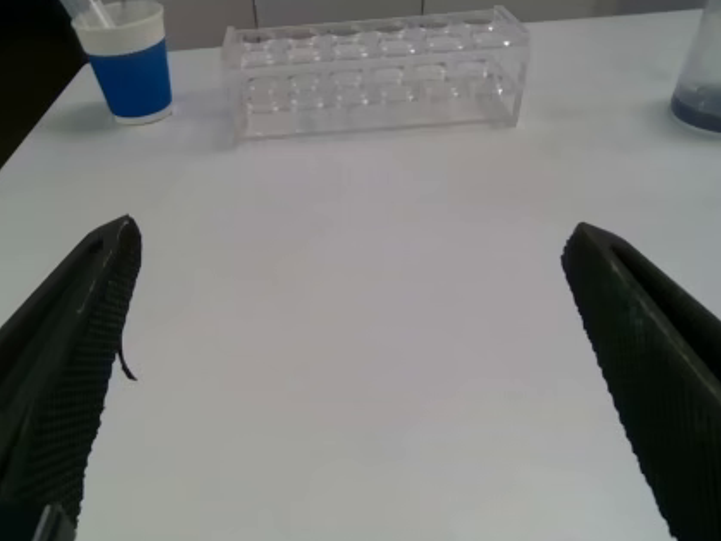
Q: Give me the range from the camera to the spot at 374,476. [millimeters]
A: I'd estimate 243 mm.
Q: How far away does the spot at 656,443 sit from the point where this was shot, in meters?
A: It's about 0.095 m away.
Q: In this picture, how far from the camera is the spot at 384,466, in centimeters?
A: The depth is 24.8 cm.
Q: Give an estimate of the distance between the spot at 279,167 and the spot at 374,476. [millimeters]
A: Roughly 261 mm in a straight line.
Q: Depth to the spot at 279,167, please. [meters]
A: 0.431 m, roughly.
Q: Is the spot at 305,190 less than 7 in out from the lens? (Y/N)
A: N
